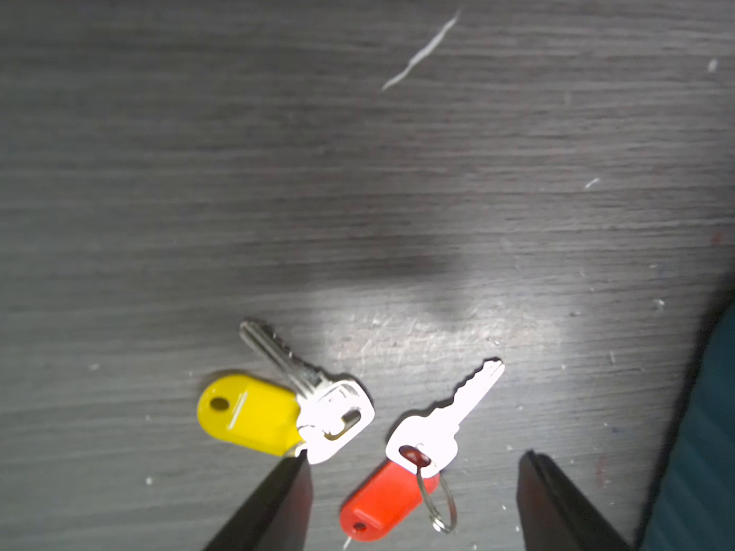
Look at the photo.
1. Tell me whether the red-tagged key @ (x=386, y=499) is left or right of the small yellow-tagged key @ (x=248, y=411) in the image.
right
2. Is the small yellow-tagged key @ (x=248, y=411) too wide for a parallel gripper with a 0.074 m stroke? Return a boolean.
false
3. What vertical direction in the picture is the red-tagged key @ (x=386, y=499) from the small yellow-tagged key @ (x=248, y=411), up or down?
down
